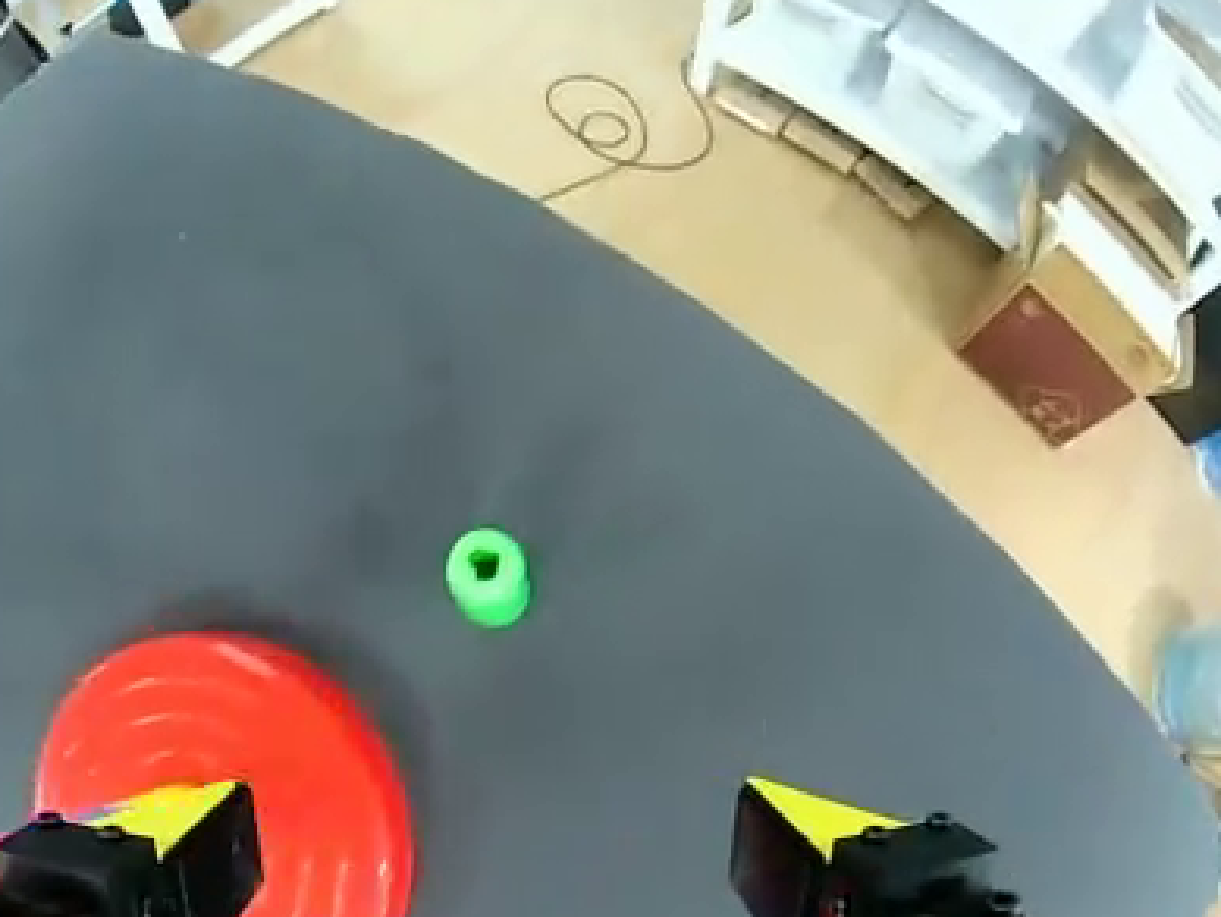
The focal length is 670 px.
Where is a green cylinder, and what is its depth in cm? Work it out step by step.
Location: (488, 576)
Edges: (447, 579), (528, 579)
Size in pixels = 528 - 447 = 81 px
True size ~ 2.6 cm
Distance from the camera = focal length * true size / size in pixels = 670 * 2.6 / 81 = 21.5 cm
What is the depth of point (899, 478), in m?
0.265
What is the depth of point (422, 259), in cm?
29.6
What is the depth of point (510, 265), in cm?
29.3
